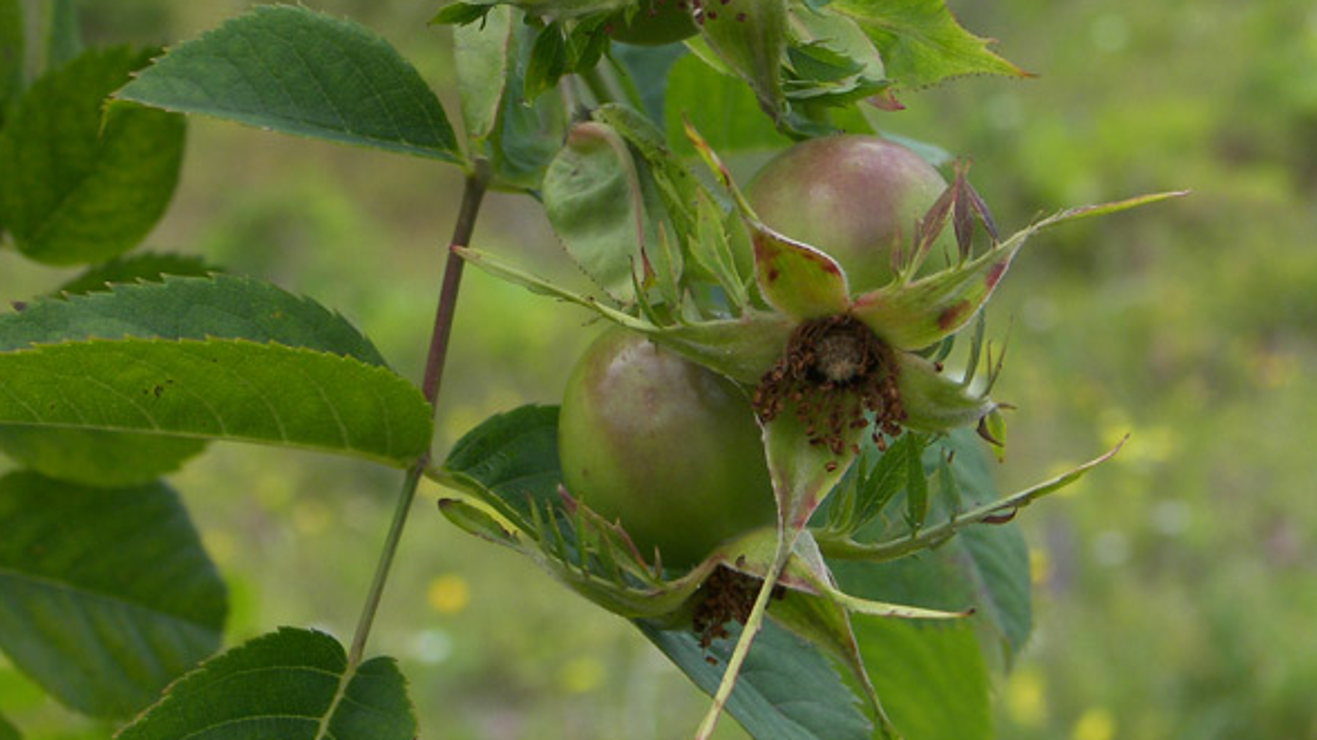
Can you estimate how far the unripe rose hip fruit near (662, 448) is from the green stem near (430, 392)? I need it in centimeters. Tell me briefly.
Answer:
It comes to 3.1cm.
What depth would a depth sensor at the camera report for point (162, 535)? I need it in centimeters. Tell me briefly.
Answer:
24.9cm or so.
For this image, determine the depth of the cluster of rose hips near (823, 367). I need it in centimeters. Tell me briefly.
Answer:
Estimated at 18.5cm.
From the camera's point of view, is the unripe rose hip fruit near (662, 448) more than 30cm away?
Answer:
no
Tell me how far into the scene the green stem near (430, 392) sits, measured from the camera. I need it in centimeters. Tell me briefly.
Answer:
Approximately 21.0cm.
What's the depth to point (604, 452)? I need it in centimeters. Tell me briefly.
Answer:
About 18.5cm from the camera.
distance from camera to point (752, 399)? I need it in centimeters. Tell me briefly.
Answer:
18.6cm from the camera.
